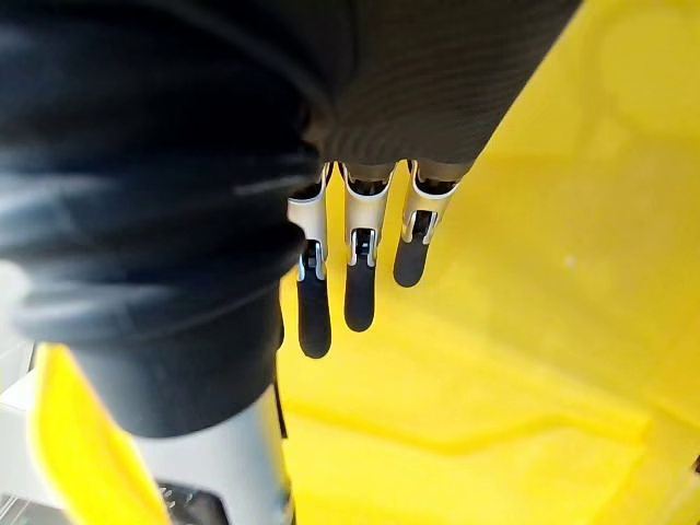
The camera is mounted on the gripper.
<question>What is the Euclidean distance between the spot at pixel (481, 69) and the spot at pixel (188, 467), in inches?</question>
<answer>3.5 in</answer>
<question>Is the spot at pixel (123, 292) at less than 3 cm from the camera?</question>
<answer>no</answer>
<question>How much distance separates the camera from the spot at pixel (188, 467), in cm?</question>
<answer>6.2 cm</answer>
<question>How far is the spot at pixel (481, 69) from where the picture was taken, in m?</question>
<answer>0.057 m</answer>
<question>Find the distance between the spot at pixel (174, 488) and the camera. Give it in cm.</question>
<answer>6.4 cm</answer>
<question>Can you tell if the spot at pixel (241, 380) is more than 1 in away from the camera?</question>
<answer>yes</answer>
